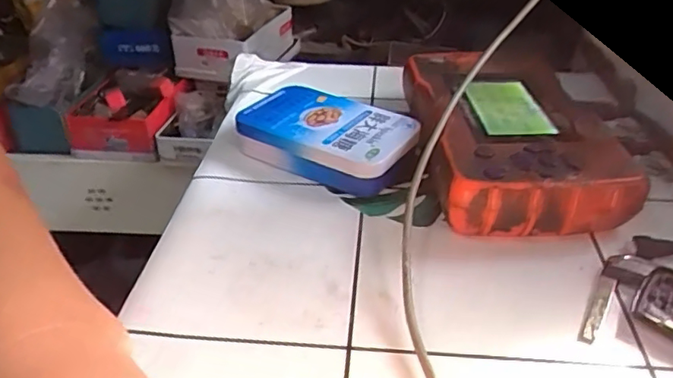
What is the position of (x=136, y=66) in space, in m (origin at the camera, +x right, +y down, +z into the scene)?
(-0.246, -0.151, 0.711)

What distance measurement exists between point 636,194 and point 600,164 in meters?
0.022

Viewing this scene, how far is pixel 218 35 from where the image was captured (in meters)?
0.666

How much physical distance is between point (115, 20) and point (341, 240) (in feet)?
1.830

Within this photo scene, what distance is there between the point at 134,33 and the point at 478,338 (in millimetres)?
603

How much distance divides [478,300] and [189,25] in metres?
0.524

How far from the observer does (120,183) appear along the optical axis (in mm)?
649

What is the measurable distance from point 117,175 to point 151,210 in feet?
0.177

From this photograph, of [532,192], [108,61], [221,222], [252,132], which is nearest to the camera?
[532,192]

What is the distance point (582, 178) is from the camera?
0.905 ft

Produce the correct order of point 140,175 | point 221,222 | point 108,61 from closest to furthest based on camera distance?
point 221,222, point 140,175, point 108,61

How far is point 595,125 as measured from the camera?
315mm

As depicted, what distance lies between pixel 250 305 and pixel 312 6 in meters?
0.719

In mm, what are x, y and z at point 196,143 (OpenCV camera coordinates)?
(-144, -46, 594)

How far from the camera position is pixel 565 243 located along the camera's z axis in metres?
0.288

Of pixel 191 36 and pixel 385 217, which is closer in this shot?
pixel 385 217

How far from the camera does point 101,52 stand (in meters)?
0.732

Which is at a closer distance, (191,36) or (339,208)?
(339,208)

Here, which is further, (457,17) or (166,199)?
(457,17)

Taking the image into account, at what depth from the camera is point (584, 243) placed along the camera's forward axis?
0.285m

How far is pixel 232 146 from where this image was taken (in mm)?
373

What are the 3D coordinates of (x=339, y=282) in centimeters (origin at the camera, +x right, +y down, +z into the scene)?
(0.2, 4.3, 26.7)

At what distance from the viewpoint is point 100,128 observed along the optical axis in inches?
24.10
